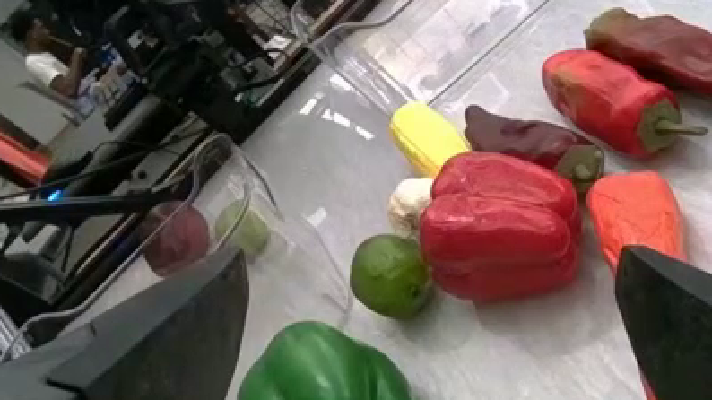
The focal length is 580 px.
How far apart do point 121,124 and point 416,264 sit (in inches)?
39.59

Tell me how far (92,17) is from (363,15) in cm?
35.6

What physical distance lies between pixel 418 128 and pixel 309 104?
30.9cm

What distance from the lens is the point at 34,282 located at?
78.2 cm

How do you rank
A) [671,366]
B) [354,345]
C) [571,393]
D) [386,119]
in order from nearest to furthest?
[671,366], [571,393], [354,345], [386,119]

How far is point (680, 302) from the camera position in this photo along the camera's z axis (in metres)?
0.086

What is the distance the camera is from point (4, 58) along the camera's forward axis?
420.1 centimetres

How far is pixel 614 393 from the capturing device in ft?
0.796

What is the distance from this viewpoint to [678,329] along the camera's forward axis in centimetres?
8.7

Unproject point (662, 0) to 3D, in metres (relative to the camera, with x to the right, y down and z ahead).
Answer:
(0.203, -0.132, 0.374)

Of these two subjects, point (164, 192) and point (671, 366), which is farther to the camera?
point (164, 192)

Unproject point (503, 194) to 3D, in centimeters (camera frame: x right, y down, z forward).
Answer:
(7.0, -0.3, 27.6)

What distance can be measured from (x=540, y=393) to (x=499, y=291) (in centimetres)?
5.0

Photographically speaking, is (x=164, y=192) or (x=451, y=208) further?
(x=164, y=192)

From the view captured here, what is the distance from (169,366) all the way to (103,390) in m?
0.014

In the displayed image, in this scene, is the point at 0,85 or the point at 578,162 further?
the point at 0,85

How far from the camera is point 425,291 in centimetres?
33.4

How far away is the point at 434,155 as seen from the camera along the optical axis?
37.3cm

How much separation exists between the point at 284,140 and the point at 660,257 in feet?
1.924

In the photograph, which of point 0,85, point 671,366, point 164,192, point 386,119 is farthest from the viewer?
point 0,85

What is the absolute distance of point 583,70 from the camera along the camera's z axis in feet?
1.080

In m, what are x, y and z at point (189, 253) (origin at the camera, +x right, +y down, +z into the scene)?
(-0.162, 0.052, 0.580)

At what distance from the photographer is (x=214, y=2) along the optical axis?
613 mm
